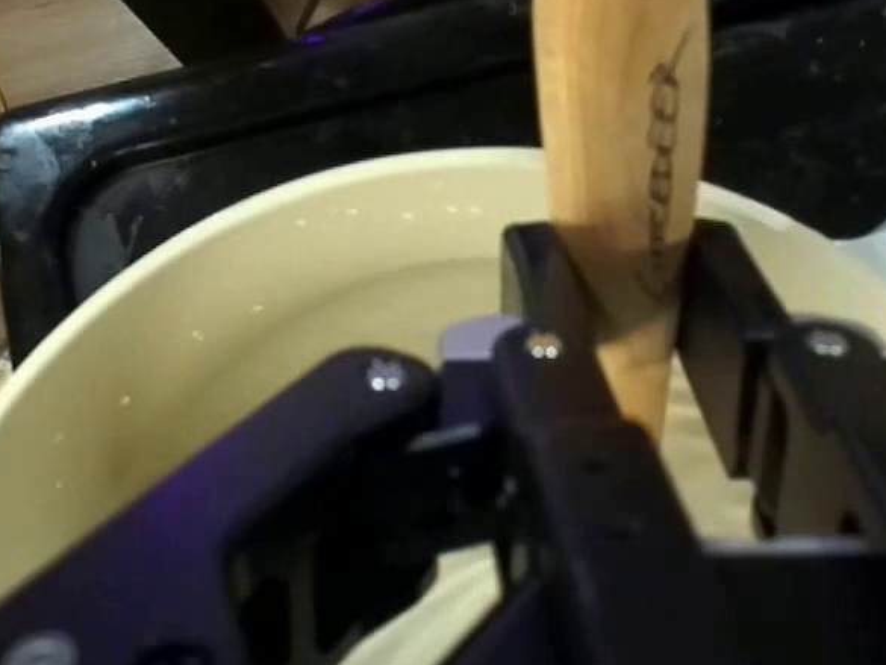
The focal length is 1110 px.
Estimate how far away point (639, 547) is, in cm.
8.8
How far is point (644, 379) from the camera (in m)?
0.175
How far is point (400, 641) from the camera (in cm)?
29.2
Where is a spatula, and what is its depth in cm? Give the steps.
Pixel: (621, 44)
Edge pixels: (538, 107), (709, 107)
Size in pixels = 709 - 538 = 171 px
Real size: about 2.4 cm
Distance from the camera = focal length * real size / size in pixels = 1110 * 2.4 / 171 = 15.6 cm
